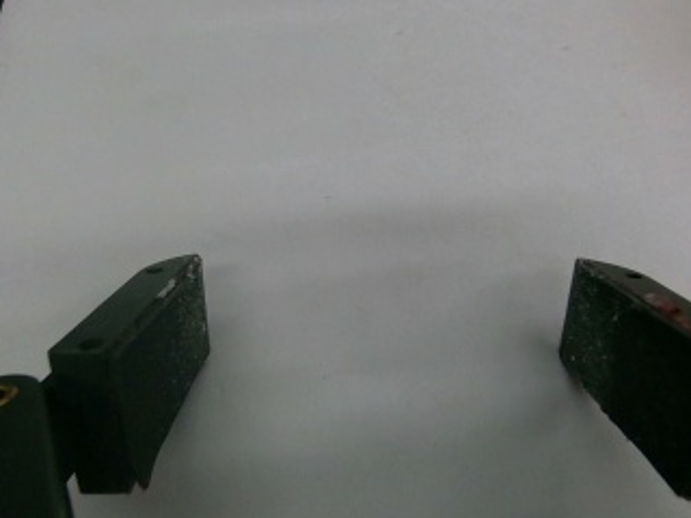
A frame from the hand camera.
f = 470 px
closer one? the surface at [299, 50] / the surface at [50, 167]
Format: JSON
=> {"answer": "surface at [50, 167]"}
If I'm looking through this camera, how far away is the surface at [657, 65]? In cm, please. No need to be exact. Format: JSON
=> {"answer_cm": 14}
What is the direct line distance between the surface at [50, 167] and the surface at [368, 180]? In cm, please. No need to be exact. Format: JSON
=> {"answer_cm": 8}
